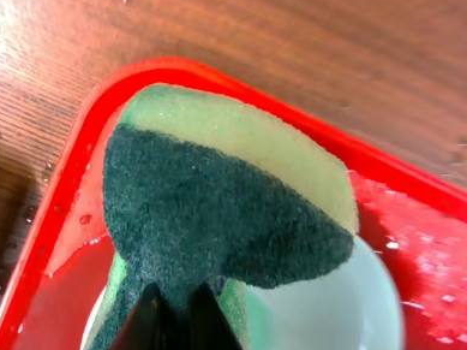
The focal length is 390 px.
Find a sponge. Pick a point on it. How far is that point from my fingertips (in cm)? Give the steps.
Where the fingertips would meet: pixel (176, 304), depth ≈ 9.5 cm
Sponge: pixel (231, 212), depth ≈ 9.3 cm
Forward = object depth - fingertip depth = 9.3 - 9.5 = -0.2 cm
Right of the fingertips ≈ 1.3 cm
Down from the fingertips ≈ -2.3 cm
Total distance = √(forward² + right² + down²) = √((-0.2)² + 1.3² + (-2.3)²) = 2.6 cm
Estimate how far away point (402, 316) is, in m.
0.25
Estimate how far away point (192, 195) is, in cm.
9.1
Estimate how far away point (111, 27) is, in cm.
19.9
